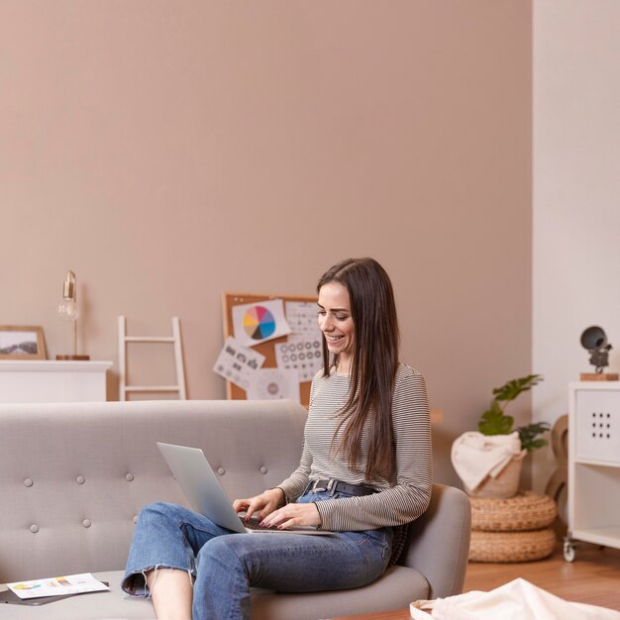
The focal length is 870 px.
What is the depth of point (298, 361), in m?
4.52
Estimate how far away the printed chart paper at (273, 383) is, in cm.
441.8
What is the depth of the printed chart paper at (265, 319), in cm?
442.6
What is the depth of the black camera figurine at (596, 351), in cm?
447.7
